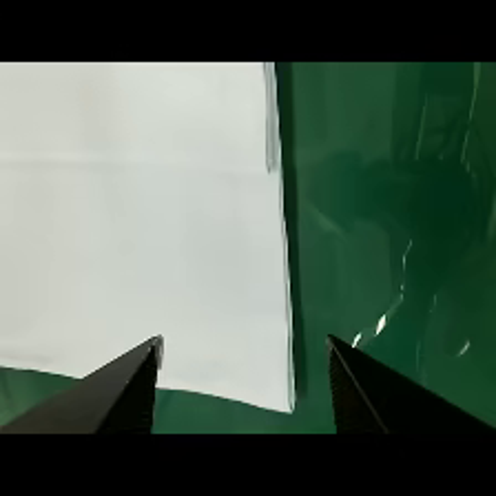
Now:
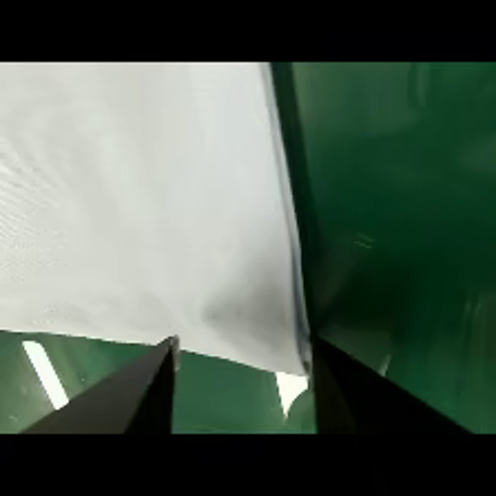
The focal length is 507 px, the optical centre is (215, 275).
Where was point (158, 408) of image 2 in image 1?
on the gripper
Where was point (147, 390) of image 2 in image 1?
on the gripper
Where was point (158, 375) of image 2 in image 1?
on the gripper
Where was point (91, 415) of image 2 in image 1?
on the gripper
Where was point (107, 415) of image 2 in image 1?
on the gripper
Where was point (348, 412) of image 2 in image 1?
on the gripper
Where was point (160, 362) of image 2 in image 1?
on the gripper
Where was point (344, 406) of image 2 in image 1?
on the gripper
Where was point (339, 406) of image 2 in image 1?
on the gripper
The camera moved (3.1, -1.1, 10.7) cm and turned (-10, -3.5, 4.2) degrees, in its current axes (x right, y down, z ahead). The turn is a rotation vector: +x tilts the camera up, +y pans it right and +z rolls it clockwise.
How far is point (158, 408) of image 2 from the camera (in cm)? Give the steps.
Same point in image 1: it moves with the camera, so can't triangulate
Depth ≈ 14.4 cm
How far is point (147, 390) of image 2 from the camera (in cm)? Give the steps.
Same point in image 1: it moves with the camera, so can't triangulate
Depth ≈ 13.1 cm
